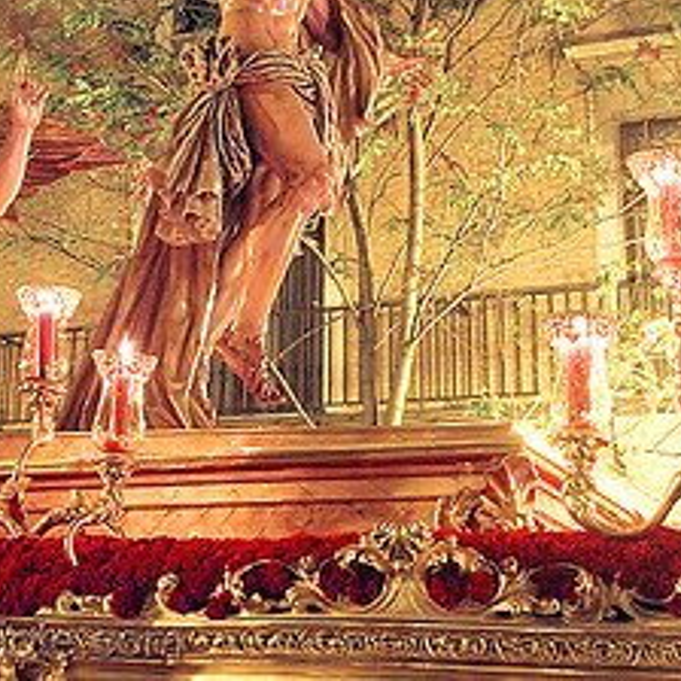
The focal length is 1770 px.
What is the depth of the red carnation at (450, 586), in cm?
357.8
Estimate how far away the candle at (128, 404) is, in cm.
432.4
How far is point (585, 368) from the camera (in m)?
4.203
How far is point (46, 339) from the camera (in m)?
4.422
